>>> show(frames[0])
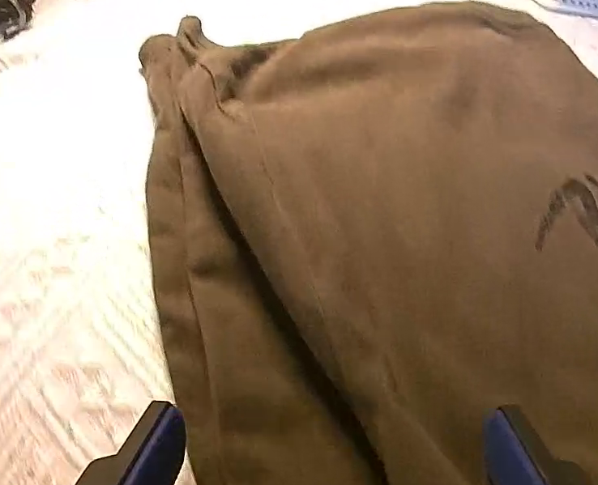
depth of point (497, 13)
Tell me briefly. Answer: I'd estimate 268 millimetres.
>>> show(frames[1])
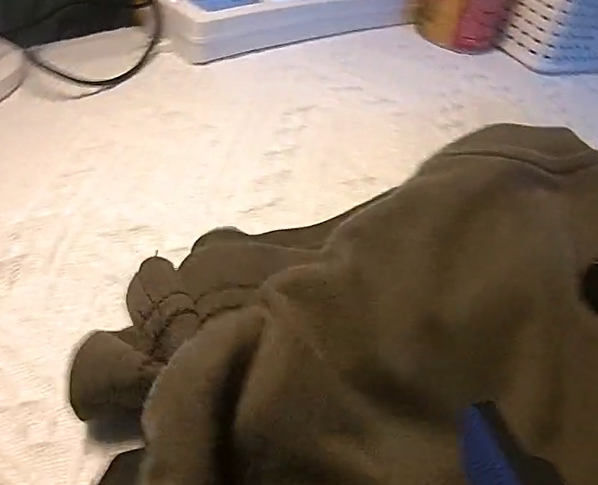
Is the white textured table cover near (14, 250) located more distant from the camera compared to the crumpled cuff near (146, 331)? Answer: yep
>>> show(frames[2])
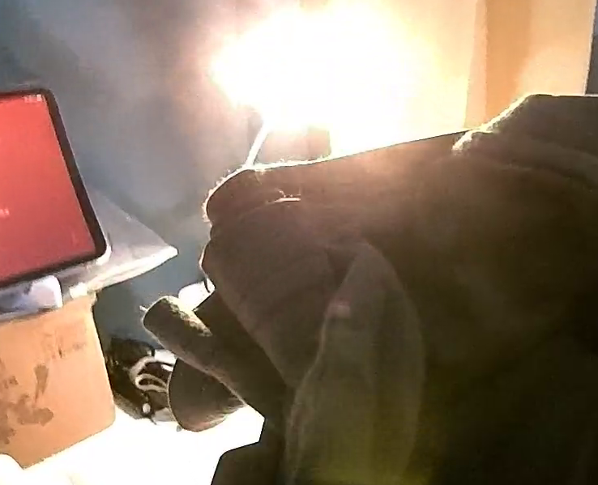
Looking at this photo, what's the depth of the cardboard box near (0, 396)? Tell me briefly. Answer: Looks like 288 millimetres.
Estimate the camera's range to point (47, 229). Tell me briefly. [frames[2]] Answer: The camera is 329 millimetres from point (47, 229).
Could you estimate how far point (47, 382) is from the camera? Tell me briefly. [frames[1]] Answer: Around 122 millimetres.
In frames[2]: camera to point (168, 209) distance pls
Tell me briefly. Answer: Roughly 448 millimetres from the viewpoint.
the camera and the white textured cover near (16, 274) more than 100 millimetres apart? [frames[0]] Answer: yep
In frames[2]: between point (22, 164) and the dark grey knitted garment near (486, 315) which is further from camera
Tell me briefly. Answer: That's point (22, 164).
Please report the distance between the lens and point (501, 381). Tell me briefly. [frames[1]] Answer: Estimated at 115 millimetres.
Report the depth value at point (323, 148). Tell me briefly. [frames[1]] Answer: About 208 millimetres from the camera.
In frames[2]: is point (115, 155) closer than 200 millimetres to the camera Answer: nope
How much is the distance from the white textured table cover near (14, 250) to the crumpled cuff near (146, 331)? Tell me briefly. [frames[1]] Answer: Estimated: 71 millimetres.
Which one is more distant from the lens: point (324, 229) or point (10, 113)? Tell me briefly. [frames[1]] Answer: That's point (10, 113).
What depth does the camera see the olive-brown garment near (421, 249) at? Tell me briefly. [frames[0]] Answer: 162 millimetres.
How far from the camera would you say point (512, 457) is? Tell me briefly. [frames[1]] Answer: 81 millimetres or so.
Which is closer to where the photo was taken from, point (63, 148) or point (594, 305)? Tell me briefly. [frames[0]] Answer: Point (594, 305) is nearer the lens.
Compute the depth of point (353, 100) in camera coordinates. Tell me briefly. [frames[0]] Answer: About 213 millimetres from the camera.
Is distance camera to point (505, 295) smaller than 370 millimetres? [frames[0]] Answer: yep
